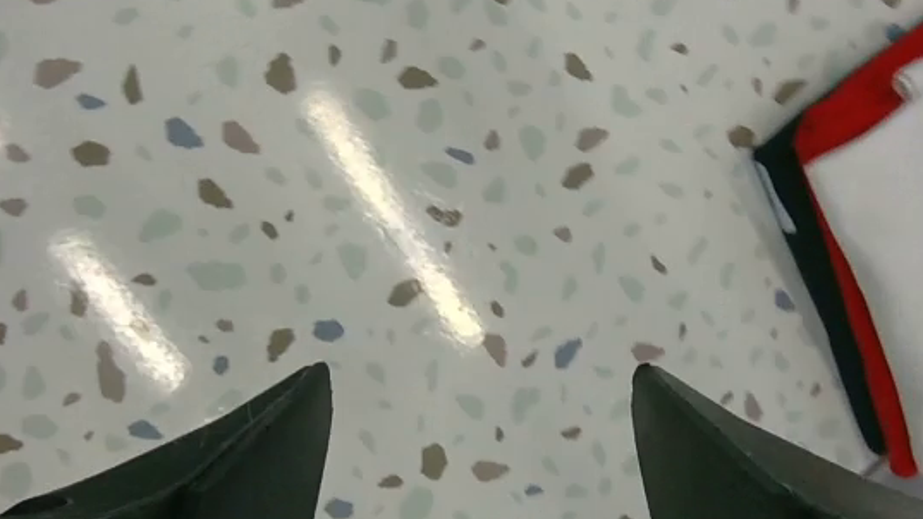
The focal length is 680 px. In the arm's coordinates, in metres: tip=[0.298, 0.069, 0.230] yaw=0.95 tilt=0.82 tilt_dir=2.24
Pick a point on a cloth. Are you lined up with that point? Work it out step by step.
Cloth: at (916, 196)
Where the gripper would land, going straight down: (363, 296)
Gap right in the image: about 0.284 m
Gap up in the image: about 0.055 m
Image right, in the arm's axes = (cos(yaw), sin(yaw)) = (cos(0.95), sin(0.95)) = (0.582, 0.813)
Image up, in the arm's axes = (-sin(yaw), cos(yaw)) = (-0.813, 0.582)
Move = gap right * image right + gap up * image up = 0.284 * (0.582, 0.813) + 0.055 * (-0.813, 0.582) = (0.121, 0.263) m
New position = tip + move = (0.298, 0.069) + (0.121, 0.263) = (0.419, 0.332) m
Distance to move = sqrt(0.121^2 + 0.263^2) = 0.289 m
Lined up (within 0.02 m)? 0.289 >= 0.02, so no
